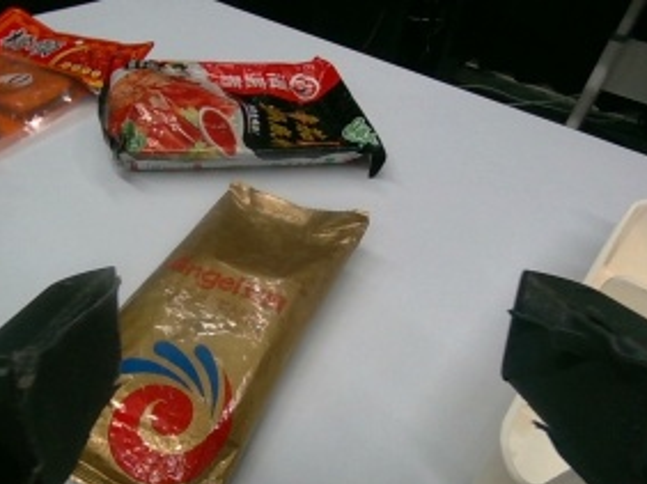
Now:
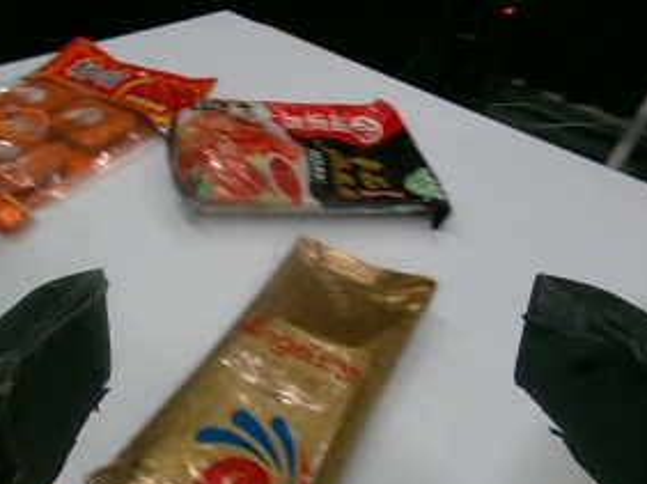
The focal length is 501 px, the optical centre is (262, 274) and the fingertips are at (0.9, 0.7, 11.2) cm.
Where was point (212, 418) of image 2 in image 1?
[134, 350]
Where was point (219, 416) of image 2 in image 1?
[141, 347]
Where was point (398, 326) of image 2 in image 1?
[327, 258]
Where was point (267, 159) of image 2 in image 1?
[200, 112]
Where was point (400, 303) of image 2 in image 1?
[331, 239]
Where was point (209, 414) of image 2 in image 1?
[132, 346]
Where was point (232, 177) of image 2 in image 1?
[164, 129]
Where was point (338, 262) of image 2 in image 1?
[271, 206]
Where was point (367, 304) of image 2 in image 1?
[298, 242]
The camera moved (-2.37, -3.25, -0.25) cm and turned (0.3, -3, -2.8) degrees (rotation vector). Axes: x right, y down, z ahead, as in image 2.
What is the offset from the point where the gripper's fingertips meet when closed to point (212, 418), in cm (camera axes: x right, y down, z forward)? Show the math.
Match in image 1: (134, 350)
Lens distortion: small
Without the rotation = (134, 350) rotated by (-0.3, 3, 2.8) degrees = (158, 346)
Parallax in y = 346 − 418 = -72 px
Pixels from centre = 346 − 274 = 72 px
Depth = (focal length × move down − pixels from centre × move ahead) ÷ parallax = (501 × (-3.25) − 72 × (-0.25)) ÷ (-72) = (-1628.25 − (-18)) ÷ (-72) = -1610.25 ÷ (-72) = 22.4 cm
Right of the camera = (x − centre x) × depth ÷ focal length = (212 − 262) × 22.4 ÷ 501 = -2.2 cm
Down from the camera = (y − centre y) × depth ÷ focal length = (418 − 274) × 22.4 ÷ 501 = 6.4 cm
From the fingertips = (right, down, depth) − fingertips = (-2.2, 6.4, 22.4) − (0.9, 0.7, 11.2) = (-3.1, 5.7, 11.2) cm
If I closed now, would that point be between the fingertips? no
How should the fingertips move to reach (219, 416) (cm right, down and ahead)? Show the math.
Match in image 1: (141, 347)
Lens distortion: small
Without the rotation = (141, 347) rotated by (-0.3, 3, 2.8) degrees = (165, 344)
Parallax in y = 344 − 416 = -72 px
Pixels from centre = 344 − 274 = 70 px
Depth = (focal length × move down − pixels from centre × move ahead) ÷ parallax = (501 × (-3.25) − 70 × (-0.25)) ÷ (-72) = (-1628.25 − (-17.5)) ÷ (-72) = -1610.75 ÷ (-72) = 22.4 cm
Right of the camera = (x − centre x) × depth ÷ focal length = (219 − 262) × 22.4 ÷ 501 = -1.9 cm
Down from the camera = (y − centre y) × depth ÷ focal length = (416 − 274) × 22.4 ÷ 501 = 6.3 cm
From the fingertips = (right, down, depth) − fingertips = (-1.9, 6.3, 22.4) − (0.9, 0.7, 11.2) = (-2.8, 5.6, 11.2) cm
If I closed now, would that point be between the fingertips? no
